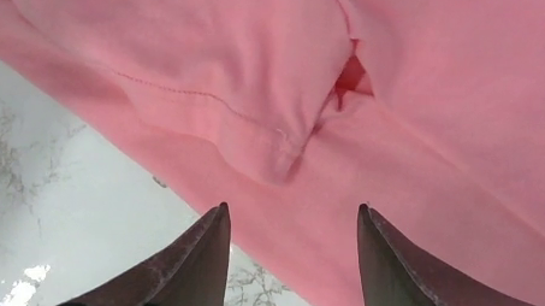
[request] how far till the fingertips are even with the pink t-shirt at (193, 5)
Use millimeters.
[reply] Around 132 millimeters to go.
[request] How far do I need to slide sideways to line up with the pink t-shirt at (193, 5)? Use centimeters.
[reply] Around 5.1 centimeters left.
